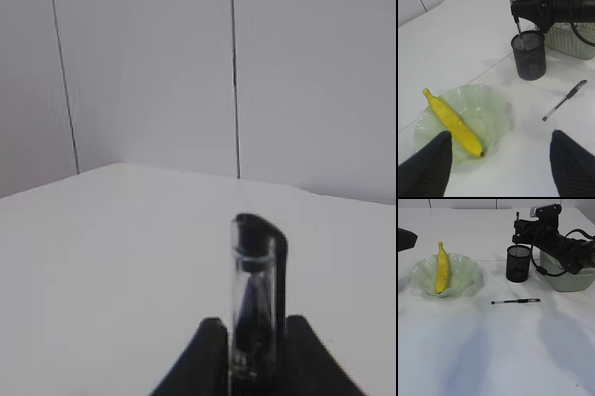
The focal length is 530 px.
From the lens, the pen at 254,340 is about 108 millimeters away.
